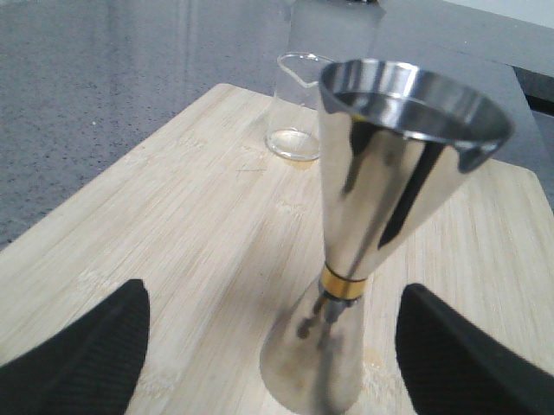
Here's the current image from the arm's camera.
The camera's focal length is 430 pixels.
Tell me the distance from the viewpoint to the point at (537,306). (in inches) Number only.
8.7

Tell me the distance from the viewpoint to the point at (430,372). (in inches) Number only.
3.8

Tell me the distance from the viewpoint to the point at (57,360). (in inches) Number only.
2.9

Tell me the distance from the viewpoint to the point at (502,350). (in inches) Number only.
3.3

Tell me the distance from the viewpoint to the point at (142,125). (in inches) Number only.
13.2

Tell me the distance from the viewpoint to the point at (366,119). (in inches) Number only.
3.4

Find the distance between the point at (495,21) and the camera. (in inches) Number only.
42.2

